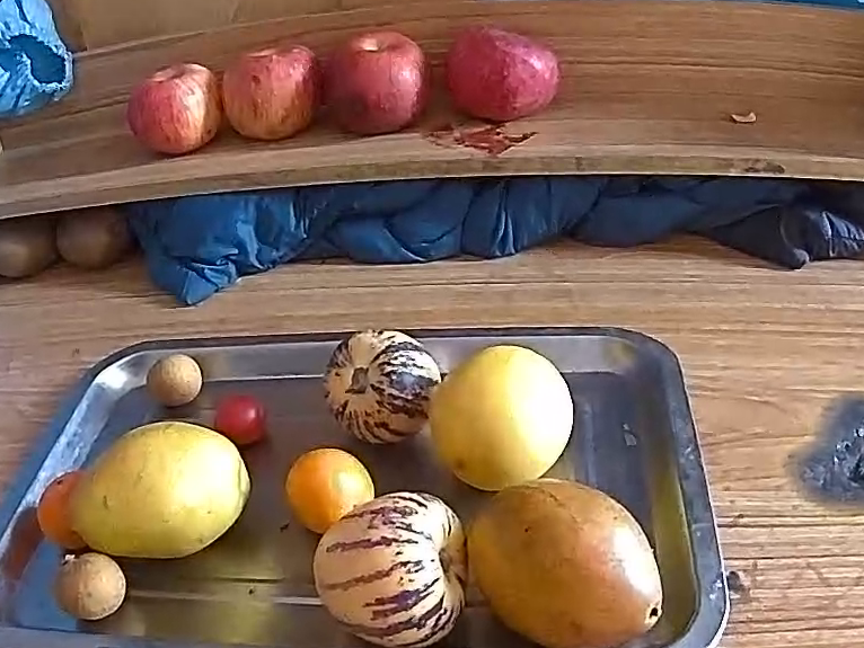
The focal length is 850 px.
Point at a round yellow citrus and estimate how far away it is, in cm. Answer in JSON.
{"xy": [501, 416], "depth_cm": 32.0}
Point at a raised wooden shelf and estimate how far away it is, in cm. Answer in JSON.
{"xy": [741, 129], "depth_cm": 45.7}
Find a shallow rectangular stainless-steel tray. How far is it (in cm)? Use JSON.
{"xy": [702, 534], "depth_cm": 29.9}
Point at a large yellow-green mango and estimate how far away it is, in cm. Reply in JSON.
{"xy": [160, 489], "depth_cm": 30.8}
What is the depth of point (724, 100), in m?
0.488
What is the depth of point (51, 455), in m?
0.381
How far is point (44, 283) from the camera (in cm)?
55.3
